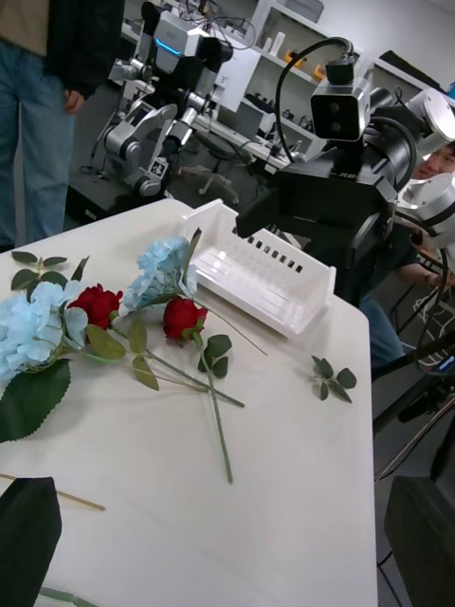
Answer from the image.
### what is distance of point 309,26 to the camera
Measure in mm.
It's roughly 4697 millimeters from the lens.

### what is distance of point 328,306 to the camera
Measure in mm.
It's roughly 793 millimeters from the lens.

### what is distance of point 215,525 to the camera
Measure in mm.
It's roughly 428 millimeters from the lens.

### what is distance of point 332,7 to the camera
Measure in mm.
It's roughly 4551 millimeters from the lens.

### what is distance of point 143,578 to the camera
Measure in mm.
It's roughly 357 millimeters from the lens.

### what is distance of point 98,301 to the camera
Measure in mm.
It's roughly 532 millimeters from the lens.

